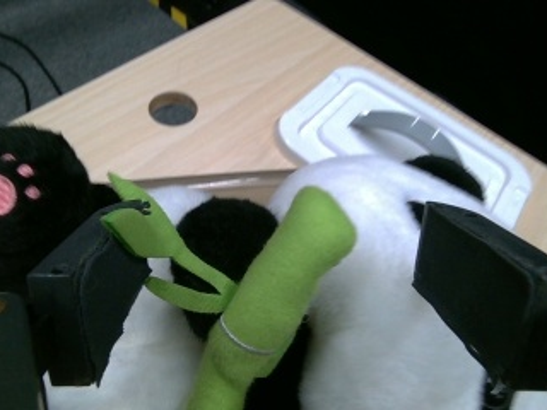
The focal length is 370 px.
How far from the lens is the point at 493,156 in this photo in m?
0.407

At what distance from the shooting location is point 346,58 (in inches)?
18.48

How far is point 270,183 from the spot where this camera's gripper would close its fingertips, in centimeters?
8.0

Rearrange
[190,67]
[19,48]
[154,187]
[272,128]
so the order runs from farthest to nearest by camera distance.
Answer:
1. [19,48]
2. [190,67]
3. [272,128]
4. [154,187]

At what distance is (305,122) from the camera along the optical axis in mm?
387

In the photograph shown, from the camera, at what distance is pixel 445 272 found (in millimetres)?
88

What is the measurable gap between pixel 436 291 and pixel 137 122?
13.25 inches

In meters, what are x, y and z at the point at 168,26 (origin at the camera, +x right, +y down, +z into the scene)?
(-0.417, -0.708, 1.440)

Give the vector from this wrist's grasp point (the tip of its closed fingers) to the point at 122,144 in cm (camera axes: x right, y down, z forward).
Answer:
(-14.6, -6.5, 22.9)

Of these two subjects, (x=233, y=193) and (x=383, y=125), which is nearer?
(x=233, y=193)

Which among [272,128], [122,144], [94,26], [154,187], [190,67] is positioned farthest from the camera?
[94,26]

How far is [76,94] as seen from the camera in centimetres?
36.5

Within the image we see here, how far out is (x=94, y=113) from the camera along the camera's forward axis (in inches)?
14.02

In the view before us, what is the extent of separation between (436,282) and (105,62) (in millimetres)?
1445

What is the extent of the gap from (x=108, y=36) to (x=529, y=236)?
4.808 ft

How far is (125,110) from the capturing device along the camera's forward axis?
0.365 m

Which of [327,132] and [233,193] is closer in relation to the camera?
[233,193]

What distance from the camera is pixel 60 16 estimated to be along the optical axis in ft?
4.466

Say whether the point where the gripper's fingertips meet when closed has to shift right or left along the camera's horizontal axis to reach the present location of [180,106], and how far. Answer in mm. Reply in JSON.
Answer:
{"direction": "left", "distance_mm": 103}

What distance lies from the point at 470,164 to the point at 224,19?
339 millimetres

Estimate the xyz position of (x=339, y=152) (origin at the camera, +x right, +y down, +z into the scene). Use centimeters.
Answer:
(6.6, -5.3, 38.3)

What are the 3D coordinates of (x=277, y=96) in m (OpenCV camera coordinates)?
(0.004, -0.120, 0.412)

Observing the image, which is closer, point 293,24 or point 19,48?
point 293,24

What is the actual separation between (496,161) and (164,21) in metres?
1.422

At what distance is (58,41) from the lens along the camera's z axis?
4.226ft

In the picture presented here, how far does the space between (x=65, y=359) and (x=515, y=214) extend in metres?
0.410
